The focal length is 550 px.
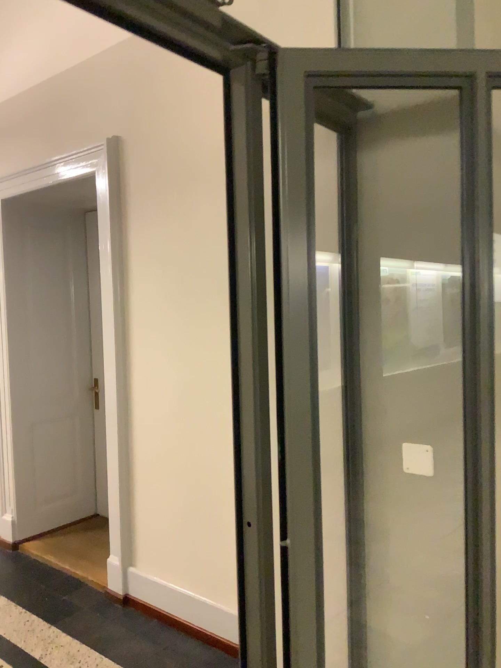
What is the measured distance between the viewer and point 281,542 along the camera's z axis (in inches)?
45.7

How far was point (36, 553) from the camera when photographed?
3611mm

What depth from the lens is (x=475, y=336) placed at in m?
1.12

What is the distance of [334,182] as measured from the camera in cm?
114

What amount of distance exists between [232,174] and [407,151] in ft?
1.80

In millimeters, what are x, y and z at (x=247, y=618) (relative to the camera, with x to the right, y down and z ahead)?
(-3, 666, 1265)

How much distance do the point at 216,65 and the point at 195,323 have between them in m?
1.62

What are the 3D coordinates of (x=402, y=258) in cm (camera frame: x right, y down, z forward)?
(42, -19, 151)

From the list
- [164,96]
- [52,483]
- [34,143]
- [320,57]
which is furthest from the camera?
[52,483]

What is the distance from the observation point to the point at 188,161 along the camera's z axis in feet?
8.75

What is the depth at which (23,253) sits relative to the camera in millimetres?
3783

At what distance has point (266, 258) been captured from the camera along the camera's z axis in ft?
3.88

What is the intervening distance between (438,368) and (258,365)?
1.80ft

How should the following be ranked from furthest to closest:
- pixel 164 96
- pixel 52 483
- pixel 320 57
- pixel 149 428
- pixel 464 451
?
pixel 52 483 > pixel 149 428 > pixel 164 96 > pixel 464 451 > pixel 320 57

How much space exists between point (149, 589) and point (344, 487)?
85.7 inches

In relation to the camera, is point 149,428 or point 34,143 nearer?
point 149,428

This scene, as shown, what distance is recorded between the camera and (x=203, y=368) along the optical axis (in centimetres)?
266

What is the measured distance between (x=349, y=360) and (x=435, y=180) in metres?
0.62

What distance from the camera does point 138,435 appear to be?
297 centimetres

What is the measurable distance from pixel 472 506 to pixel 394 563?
502 mm

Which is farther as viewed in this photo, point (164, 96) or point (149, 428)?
point (149, 428)

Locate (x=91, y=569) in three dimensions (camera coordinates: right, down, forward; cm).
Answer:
(-96, 147, 336)
